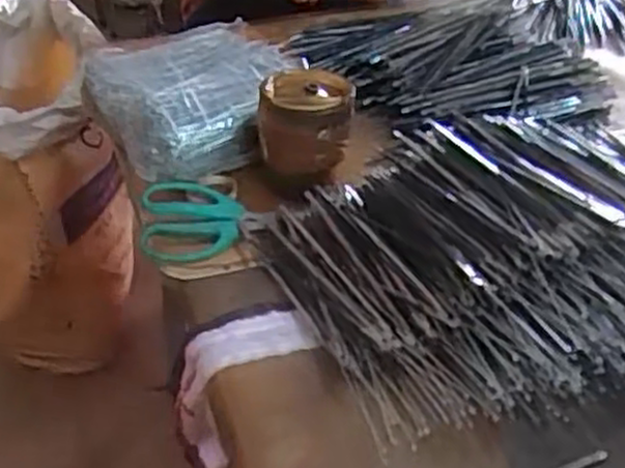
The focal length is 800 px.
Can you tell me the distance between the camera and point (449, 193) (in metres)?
0.670

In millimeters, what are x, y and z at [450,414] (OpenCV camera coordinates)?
(91, 123, 572)

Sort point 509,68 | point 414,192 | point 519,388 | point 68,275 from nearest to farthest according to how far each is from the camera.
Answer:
point 519,388 < point 414,192 < point 509,68 < point 68,275

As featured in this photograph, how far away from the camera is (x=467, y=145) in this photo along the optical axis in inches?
27.55

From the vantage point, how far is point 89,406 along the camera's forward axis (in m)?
1.335

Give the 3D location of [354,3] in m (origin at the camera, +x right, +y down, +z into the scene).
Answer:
(0.060, -0.340, 1.178)

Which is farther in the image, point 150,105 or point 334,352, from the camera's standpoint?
point 150,105

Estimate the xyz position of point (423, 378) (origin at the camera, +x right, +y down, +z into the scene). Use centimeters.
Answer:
(7.6, 10.1, 58.9)

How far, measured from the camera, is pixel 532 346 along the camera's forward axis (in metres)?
0.576

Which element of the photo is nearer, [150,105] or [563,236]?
[563,236]

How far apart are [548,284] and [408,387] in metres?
0.126

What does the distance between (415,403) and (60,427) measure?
0.931 metres

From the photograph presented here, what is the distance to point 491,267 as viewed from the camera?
60.0cm

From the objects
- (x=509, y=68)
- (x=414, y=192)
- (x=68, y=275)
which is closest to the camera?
(x=414, y=192)

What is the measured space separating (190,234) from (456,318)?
0.256 meters

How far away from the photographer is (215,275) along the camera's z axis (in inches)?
27.67

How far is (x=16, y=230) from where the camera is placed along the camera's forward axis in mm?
1230

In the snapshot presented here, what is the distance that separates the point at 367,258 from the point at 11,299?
851mm

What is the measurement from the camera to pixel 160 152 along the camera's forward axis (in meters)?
0.743

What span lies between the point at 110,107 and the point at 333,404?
0.396m

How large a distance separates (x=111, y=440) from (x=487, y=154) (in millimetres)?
885

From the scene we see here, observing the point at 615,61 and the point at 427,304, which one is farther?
the point at 615,61

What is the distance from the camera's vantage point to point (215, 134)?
0.767m
